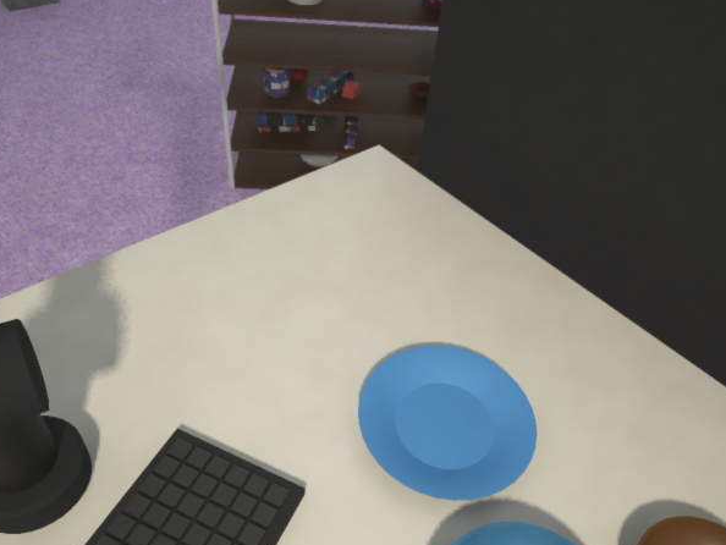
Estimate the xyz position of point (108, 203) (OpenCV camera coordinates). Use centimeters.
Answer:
(-81.0, -21.9, 199.5)

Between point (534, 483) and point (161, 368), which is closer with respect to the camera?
point (534, 483)

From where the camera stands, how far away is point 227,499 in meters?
0.510

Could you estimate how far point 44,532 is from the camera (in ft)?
1.635

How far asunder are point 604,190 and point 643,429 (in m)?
0.322

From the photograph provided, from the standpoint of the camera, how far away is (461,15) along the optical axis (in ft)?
2.809

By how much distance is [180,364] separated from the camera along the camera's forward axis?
625mm

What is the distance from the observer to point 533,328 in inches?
27.28

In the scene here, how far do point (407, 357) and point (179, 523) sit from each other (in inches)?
10.26

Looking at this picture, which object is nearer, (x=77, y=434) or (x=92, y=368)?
(x=77, y=434)

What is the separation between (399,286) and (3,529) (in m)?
0.442

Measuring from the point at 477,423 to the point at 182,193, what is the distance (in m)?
1.673

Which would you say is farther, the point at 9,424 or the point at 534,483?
the point at 534,483

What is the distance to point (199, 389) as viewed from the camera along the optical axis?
60.6cm

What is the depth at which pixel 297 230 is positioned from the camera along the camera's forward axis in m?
0.786

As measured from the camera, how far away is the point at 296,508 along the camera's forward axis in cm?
52.2

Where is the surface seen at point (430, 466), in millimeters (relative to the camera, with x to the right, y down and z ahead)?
(61, 174, 557)
